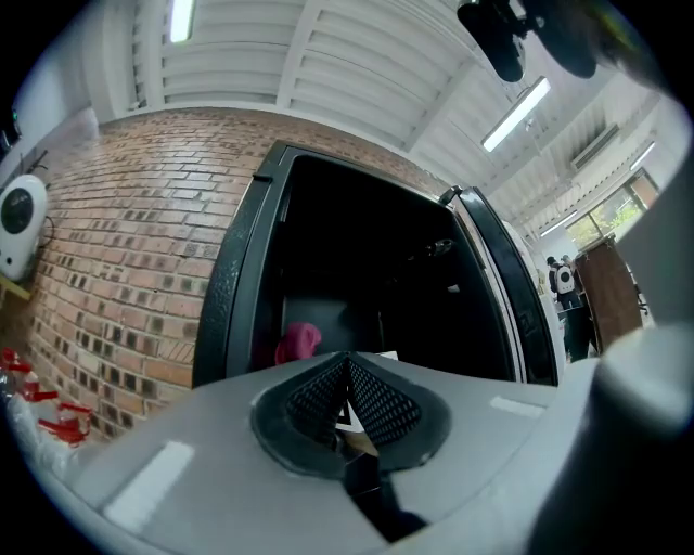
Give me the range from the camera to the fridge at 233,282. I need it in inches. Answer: around 3.6 in
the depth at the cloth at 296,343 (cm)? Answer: around 26.3 cm
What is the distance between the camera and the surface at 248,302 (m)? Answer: around 0.092 m
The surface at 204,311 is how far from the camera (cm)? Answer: around 7.8 cm
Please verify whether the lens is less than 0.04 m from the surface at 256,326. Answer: no
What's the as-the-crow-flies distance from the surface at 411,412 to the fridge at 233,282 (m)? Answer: around 0.119 m
